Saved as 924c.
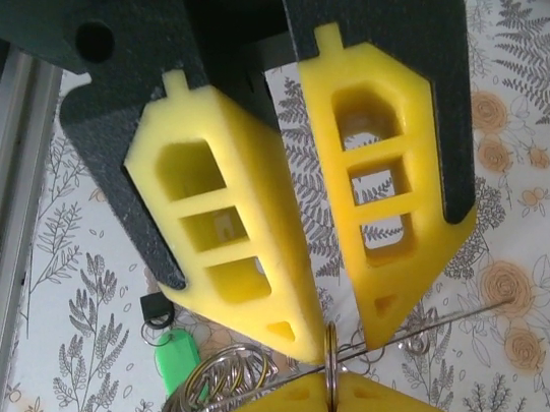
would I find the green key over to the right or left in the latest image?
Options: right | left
left
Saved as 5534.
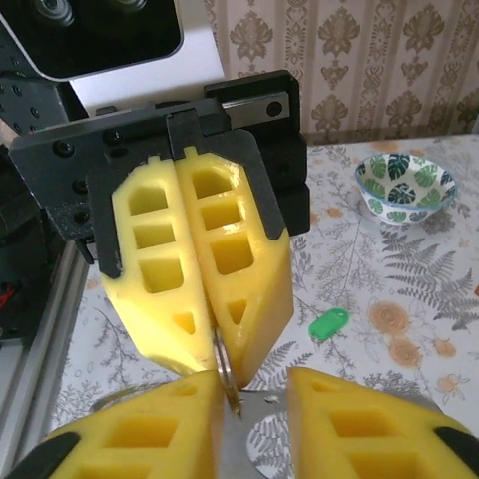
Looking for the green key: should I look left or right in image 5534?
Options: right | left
right
